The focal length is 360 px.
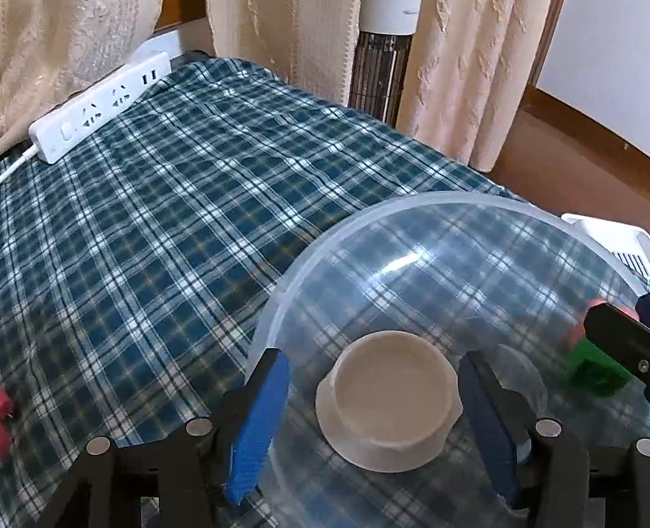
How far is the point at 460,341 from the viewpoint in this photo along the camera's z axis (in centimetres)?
17.7

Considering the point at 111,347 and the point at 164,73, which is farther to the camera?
the point at 164,73

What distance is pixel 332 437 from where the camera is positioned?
0.451 feet

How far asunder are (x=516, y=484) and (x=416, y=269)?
156mm

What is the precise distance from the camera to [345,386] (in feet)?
0.45

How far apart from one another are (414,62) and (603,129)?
6.408 feet

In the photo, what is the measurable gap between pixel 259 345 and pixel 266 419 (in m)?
0.05

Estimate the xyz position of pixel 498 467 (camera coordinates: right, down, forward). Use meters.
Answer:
(0.038, 0.047, 0.067)

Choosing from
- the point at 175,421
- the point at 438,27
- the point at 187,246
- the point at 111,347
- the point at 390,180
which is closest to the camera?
the point at 175,421

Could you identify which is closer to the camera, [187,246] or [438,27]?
[187,246]

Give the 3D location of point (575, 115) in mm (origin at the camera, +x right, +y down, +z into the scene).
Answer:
(1633, -1006, 1838)

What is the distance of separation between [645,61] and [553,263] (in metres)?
2.35

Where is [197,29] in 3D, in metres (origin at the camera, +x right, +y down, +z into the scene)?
(-0.196, -0.334, 0.421)

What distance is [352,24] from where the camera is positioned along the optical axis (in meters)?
0.41

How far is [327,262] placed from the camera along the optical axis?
173 millimetres

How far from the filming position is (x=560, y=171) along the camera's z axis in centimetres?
157.4

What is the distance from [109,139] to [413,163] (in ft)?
0.95

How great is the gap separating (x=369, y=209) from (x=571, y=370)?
0.448 feet

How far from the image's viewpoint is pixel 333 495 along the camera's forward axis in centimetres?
13.1

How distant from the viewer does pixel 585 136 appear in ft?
6.08

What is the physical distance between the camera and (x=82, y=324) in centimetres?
17.7

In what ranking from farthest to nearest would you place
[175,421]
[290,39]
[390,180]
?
1. [290,39]
2. [390,180]
3. [175,421]

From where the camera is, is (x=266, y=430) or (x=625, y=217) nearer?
(x=266, y=430)
